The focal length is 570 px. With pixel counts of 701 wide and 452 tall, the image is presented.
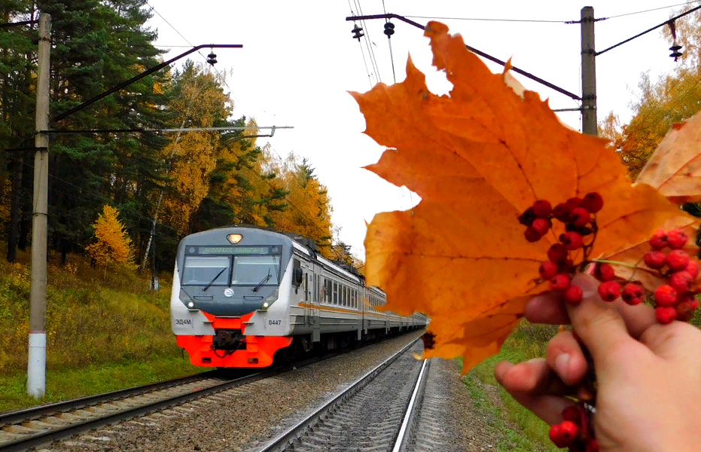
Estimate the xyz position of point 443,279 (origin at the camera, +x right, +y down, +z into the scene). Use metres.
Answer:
(0.16, 0.09, 1.00)

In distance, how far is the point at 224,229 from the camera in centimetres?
1382

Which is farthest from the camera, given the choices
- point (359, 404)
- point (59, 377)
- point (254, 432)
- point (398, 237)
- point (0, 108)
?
point (0, 108)

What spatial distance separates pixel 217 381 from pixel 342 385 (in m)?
2.74

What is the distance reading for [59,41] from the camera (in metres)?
24.1

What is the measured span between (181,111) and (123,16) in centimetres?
607

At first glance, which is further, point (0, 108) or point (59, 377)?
point (0, 108)

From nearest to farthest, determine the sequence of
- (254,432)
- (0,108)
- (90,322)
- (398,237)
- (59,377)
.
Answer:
1. (398,237)
2. (254,432)
3. (59,377)
4. (90,322)
5. (0,108)

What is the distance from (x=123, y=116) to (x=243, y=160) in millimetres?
7537

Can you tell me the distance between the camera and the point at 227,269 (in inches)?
525

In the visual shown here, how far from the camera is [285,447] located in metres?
7.02

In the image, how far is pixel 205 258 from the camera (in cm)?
1345

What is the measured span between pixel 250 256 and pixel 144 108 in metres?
21.2

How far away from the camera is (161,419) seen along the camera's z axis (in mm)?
8530

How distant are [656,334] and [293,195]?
44.4m

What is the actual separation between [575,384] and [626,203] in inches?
13.0

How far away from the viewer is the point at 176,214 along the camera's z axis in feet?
112

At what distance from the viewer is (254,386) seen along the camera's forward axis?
12.0m

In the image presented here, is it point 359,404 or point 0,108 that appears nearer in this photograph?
point 359,404

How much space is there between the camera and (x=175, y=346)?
18755 millimetres

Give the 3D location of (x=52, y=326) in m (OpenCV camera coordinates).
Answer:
(-8.35, 2.83, 16.42)

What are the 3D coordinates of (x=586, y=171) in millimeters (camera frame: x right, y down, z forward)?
(362, -83, 859)

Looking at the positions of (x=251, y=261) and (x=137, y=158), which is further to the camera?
(x=137, y=158)
